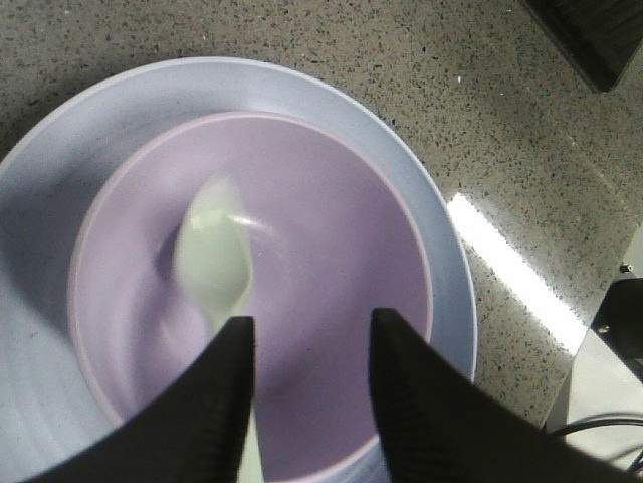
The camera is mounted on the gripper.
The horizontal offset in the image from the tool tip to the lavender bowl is 1.3 cm to the right.
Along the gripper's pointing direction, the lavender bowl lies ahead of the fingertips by 10.7 cm.
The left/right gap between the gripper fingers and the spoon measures 4.4 cm to the left.
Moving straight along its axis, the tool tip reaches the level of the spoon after 10.1 cm.
